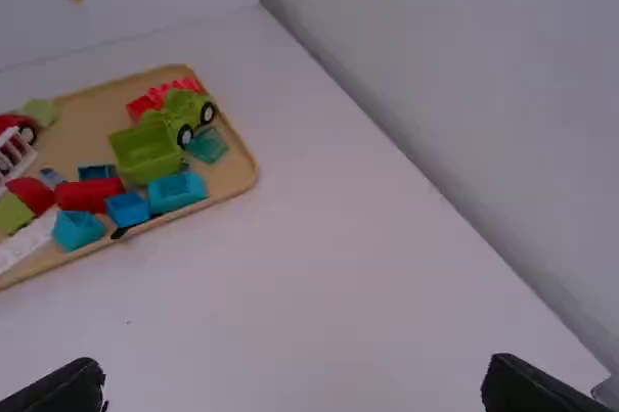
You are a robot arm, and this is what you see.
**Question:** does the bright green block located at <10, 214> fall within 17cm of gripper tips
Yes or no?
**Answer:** no

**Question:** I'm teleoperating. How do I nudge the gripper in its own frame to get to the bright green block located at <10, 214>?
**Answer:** 28.7cm left, 8.6cm down, 29.7cm forward

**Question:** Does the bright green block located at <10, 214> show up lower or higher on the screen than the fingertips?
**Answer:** higher

